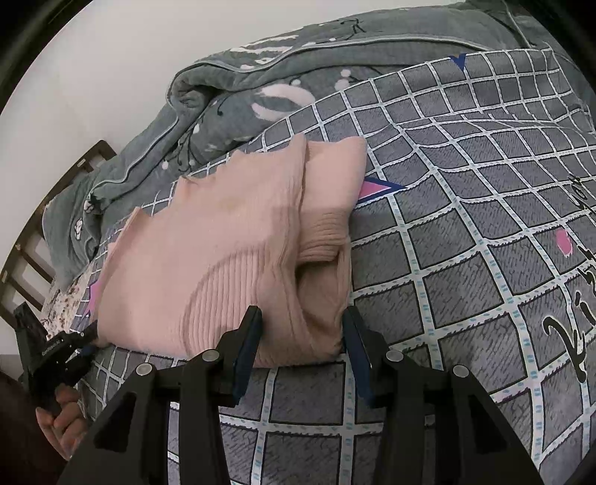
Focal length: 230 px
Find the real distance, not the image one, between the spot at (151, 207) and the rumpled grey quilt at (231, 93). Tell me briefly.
Looks like 10.1 inches.
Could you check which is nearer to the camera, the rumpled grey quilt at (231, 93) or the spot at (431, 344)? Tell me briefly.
The spot at (431, 344) is closer.
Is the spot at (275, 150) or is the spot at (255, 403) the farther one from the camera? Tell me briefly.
The spot at (275, 150) is the more distant one.
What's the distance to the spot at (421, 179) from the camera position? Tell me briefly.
6.1 inches or so.
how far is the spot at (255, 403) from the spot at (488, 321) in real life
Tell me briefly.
Somewhere around 4.9 inches.
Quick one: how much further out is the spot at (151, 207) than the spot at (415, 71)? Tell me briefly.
By about 7.0 inches.
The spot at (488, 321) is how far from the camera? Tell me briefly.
About 3.0 inches from the camera.
